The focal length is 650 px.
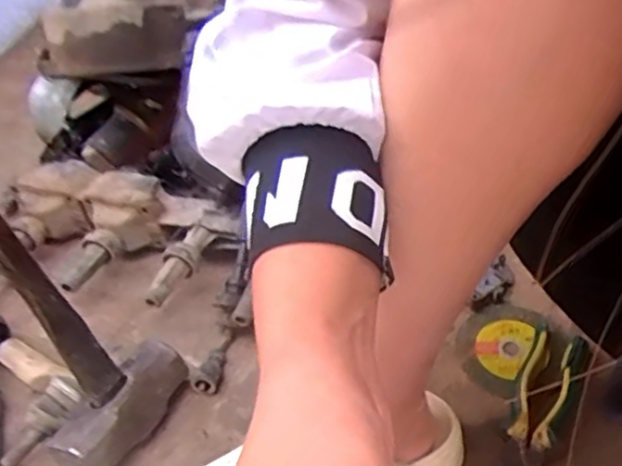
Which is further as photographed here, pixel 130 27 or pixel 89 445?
pixel 130 27

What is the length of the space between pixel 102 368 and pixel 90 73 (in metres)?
0.291

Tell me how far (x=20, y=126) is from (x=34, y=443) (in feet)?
1.595

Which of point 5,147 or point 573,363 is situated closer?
point 573,363

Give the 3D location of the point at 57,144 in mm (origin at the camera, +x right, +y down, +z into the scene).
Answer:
(-252, -87, 725)

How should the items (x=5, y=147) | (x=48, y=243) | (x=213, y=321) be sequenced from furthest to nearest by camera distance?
(x=5, y=147) → (x=48, y=243) → (x=213, y=321)

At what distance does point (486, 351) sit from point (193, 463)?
267 millimetres

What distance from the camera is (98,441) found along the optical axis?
460 millimetres

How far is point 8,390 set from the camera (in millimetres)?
535

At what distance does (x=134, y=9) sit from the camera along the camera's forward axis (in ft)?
2.203

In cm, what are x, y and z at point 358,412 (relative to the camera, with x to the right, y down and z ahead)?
(1.6, 6.0, 21.2)

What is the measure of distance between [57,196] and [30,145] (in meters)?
0.212

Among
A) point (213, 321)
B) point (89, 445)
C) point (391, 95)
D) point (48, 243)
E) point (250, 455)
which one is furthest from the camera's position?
point (48, 243)

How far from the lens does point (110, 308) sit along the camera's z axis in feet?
2.039

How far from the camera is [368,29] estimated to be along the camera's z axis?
0.311m

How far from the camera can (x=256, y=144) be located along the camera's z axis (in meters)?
0.306

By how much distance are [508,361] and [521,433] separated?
0.273 ft

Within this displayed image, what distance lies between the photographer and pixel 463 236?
0.312m

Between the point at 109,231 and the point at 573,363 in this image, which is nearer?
the point at 573,363

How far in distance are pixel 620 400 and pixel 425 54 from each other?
193 millimetres

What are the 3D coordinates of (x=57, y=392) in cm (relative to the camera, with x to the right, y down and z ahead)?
(-18.1, 11.8, 49.9)

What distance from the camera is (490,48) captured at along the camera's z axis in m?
0.261

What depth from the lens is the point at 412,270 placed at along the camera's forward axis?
0.323 m
